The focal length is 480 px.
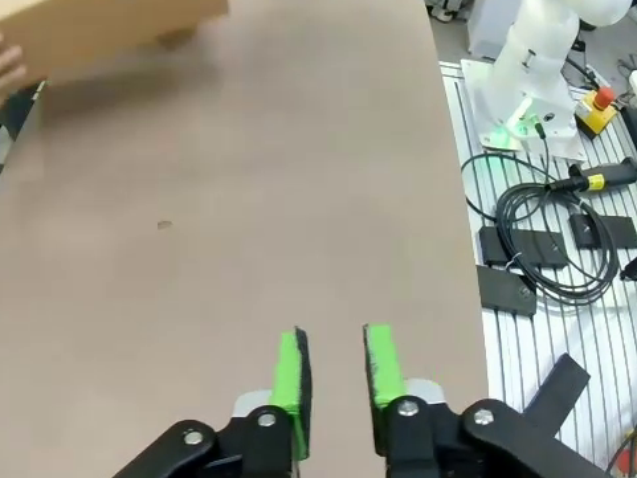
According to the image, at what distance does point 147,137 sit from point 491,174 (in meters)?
0.558

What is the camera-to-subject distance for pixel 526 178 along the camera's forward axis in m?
0.784

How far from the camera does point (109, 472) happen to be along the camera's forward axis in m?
0.380

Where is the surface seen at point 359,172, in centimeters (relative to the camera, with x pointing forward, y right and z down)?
(58.1, 5.0, -8.1)

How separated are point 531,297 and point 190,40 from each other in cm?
64.6

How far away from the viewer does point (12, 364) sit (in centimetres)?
41.1

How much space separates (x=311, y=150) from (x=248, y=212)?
0.121m

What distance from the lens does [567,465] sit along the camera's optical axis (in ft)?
0.253

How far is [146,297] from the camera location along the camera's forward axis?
0.470m

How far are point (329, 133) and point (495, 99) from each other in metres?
0.384

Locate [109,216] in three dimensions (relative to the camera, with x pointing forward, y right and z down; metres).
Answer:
(0.510, -0.238, -0.025)

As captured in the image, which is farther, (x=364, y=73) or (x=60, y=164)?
(x=364, y=73)

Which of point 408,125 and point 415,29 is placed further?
point 415,29

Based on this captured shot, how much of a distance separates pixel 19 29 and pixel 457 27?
2278 mm

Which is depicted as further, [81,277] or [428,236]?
[428,236]

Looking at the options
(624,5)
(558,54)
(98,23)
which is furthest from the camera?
(558,54)

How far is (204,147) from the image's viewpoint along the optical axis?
0.572 m

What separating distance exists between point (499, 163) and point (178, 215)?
0.561 meters

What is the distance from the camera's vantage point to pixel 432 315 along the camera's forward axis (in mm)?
499

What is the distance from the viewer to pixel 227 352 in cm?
45.3

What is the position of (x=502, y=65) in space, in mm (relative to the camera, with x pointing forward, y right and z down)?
(755, 321, -301)

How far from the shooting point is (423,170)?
0.595 metres

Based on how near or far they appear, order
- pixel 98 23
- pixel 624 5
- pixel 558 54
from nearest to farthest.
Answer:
pixel 98 23 < pixel 624 5 < pixel 558 54
